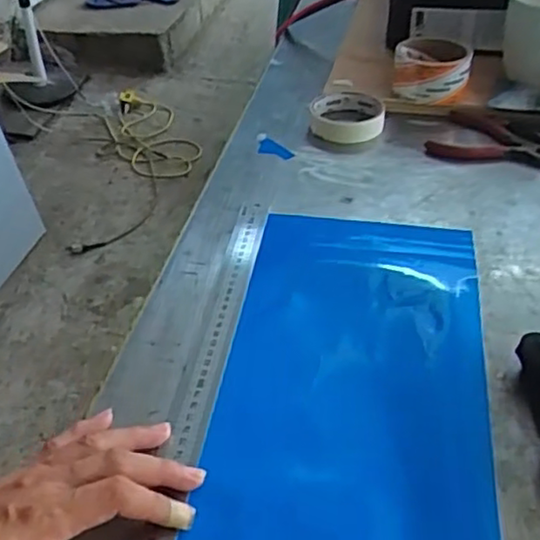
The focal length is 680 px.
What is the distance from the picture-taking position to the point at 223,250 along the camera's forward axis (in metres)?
0.606

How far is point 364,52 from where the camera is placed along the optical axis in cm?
89.4

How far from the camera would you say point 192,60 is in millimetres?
2559

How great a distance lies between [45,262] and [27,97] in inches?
32.70

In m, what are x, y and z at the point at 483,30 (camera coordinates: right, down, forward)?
(0.271, -0.304, 0.854)

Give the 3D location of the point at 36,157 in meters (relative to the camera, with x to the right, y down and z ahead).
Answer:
(-0.751, -0.362, 2.116)

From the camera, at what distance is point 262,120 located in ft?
2.615

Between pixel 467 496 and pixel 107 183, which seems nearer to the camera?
pixel 467 496

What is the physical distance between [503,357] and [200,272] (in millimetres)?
251

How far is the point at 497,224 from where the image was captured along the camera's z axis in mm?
624

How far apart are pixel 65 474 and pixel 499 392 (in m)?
0.293

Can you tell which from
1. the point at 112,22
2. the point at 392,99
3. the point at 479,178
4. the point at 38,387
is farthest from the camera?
the point at 112,22

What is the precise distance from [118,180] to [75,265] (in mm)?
392

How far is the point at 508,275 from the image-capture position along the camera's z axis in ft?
1.887

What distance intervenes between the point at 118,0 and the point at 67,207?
1205 millimetres

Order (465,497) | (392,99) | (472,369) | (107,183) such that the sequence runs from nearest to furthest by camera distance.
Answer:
(465,497), (472,369), (392,99), (107,183)

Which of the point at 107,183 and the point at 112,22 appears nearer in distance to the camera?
the point at 107,183

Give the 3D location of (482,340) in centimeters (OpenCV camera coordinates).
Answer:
(15.8, 5.2, 51.8)

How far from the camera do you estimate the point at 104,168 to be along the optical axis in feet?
6.824

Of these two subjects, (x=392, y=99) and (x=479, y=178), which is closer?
(x=479, y=178)

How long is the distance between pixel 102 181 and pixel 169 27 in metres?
0.804

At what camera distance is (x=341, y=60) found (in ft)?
2.942

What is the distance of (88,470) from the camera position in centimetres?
39.9
